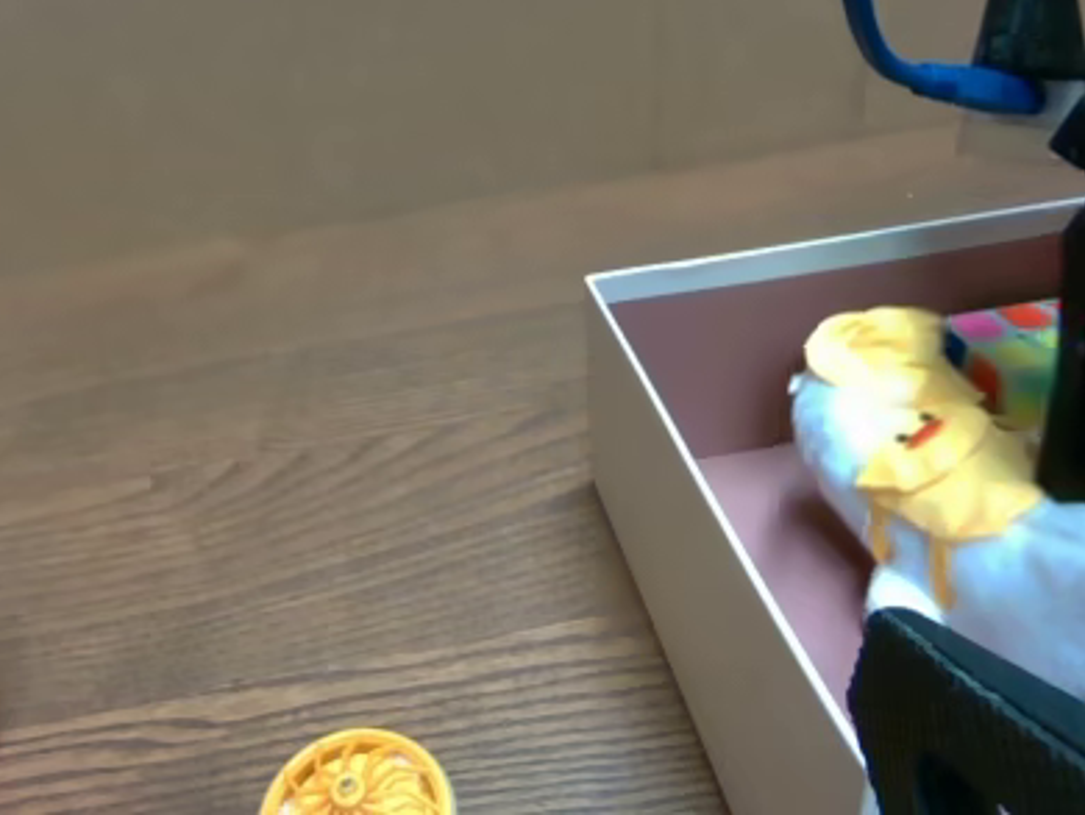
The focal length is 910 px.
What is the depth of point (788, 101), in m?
0.611
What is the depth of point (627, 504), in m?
0.304
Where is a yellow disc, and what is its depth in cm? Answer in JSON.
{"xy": [365, 771], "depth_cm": 23.9}
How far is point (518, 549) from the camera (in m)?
0.334
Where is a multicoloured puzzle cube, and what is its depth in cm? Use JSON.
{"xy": [1002, 340], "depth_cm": 30.8}
